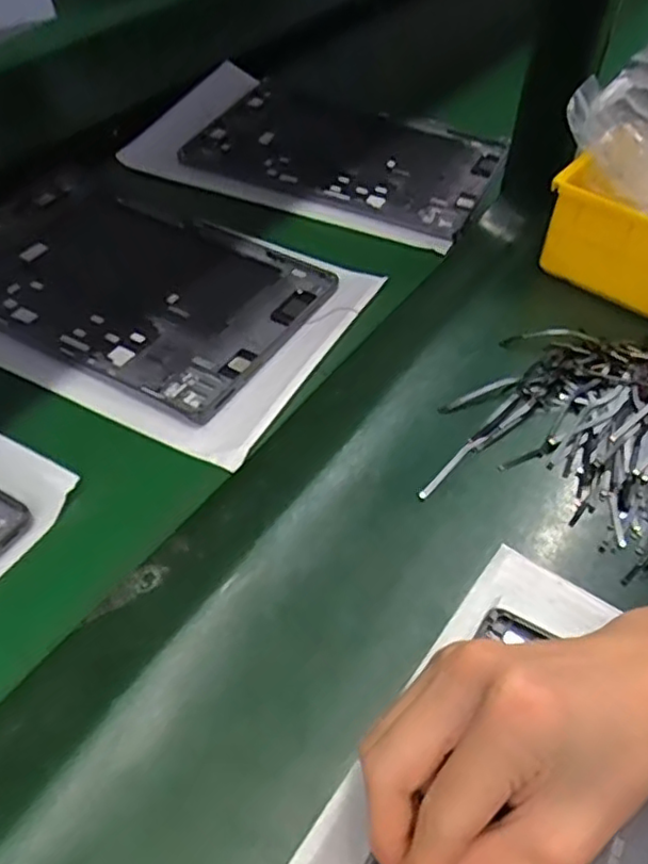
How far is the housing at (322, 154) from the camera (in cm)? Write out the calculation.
Opposite edges: (201, 128), (483, 204)
Real size ≈ 25.8 cm
Size in pixels = √((483 − 201)² + (204 − 128)²) = 292 px
Focal length ≈ 690 px
Distance from the camera = focal length × real size ÷ size in pixels = 690 × 25.8 ÷ 292 = 61.0 cm
